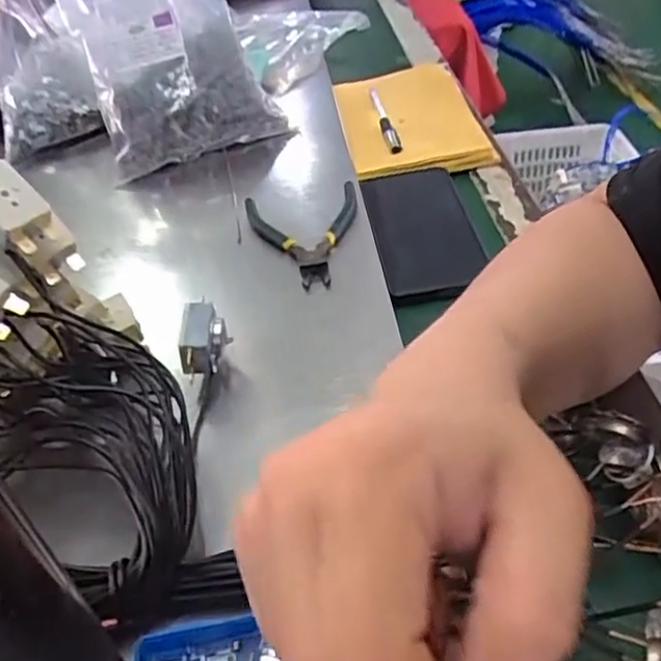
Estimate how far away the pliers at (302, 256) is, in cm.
51.5
